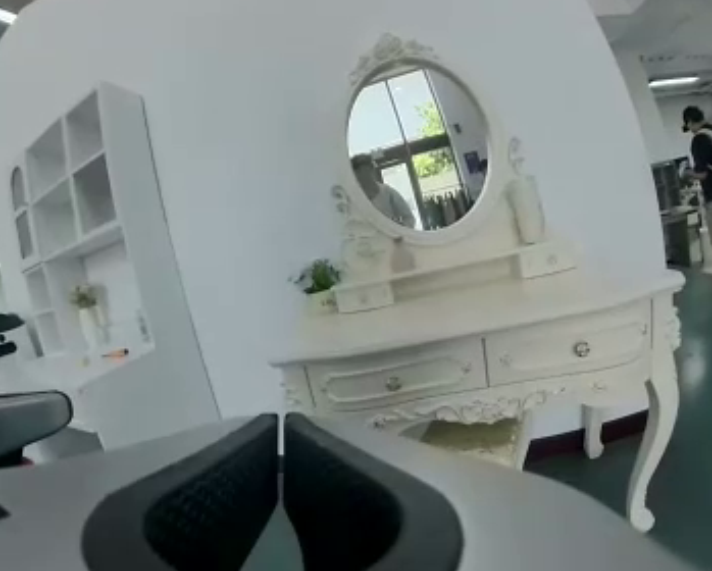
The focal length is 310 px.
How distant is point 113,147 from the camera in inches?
34.93

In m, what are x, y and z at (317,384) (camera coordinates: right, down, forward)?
(-0.086, 0.233, 0.706)

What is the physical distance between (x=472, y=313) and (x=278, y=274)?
0.690m

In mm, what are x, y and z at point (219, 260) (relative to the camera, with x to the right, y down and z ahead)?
(-542, -101, 1144)

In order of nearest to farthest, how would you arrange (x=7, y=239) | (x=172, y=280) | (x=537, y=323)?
(x=537, y=323) → (x=172, y=280) → (x=7, y=239)

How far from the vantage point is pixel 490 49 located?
0.851 m

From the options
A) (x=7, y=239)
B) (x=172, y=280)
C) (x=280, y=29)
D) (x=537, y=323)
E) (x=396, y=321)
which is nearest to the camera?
(x=537, y=323)

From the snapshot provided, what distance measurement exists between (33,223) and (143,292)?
847 mm

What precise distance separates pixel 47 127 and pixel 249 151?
3.498ft

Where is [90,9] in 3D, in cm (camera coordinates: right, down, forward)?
(-143.1, -161.9, 95.3)

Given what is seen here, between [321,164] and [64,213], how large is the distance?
1419 millimetres

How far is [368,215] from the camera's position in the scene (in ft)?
3.256

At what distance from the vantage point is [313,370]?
70.0cm

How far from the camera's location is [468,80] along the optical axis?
875mm

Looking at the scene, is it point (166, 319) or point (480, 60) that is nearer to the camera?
point (480, 60)

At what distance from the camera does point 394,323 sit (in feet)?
2.565

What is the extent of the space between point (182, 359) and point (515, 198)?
1324 mm

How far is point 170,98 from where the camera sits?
103.4 centimetres

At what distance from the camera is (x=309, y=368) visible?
2.305ft

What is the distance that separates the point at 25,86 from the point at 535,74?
2.915m

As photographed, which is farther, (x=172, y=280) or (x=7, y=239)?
(x=7, y=239)

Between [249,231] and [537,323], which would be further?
[249,231]

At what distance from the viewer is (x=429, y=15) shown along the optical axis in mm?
851
